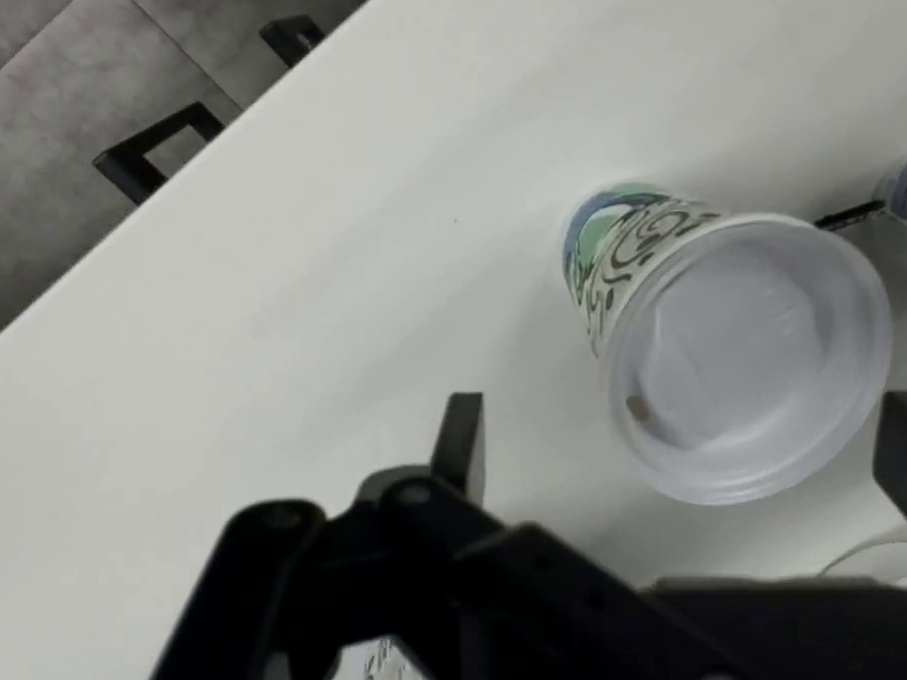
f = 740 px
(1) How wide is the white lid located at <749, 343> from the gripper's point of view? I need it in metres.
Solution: About 0.088m, judging by the image.
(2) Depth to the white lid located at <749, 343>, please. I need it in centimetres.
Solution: Its depth is about 22.7cm.
